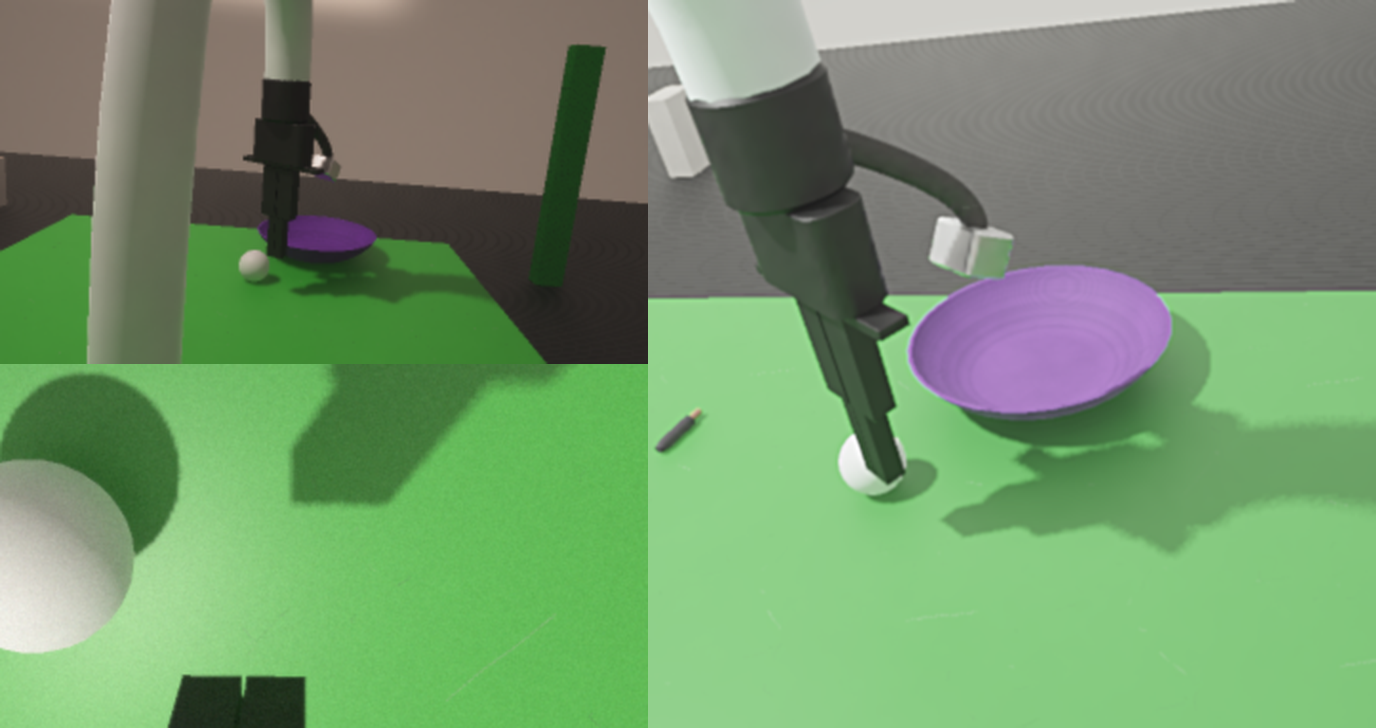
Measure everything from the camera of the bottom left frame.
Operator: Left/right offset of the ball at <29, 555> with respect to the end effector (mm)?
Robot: Left: 39 mm.
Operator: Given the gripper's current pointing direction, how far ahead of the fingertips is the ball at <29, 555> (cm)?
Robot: 1.2 cm.
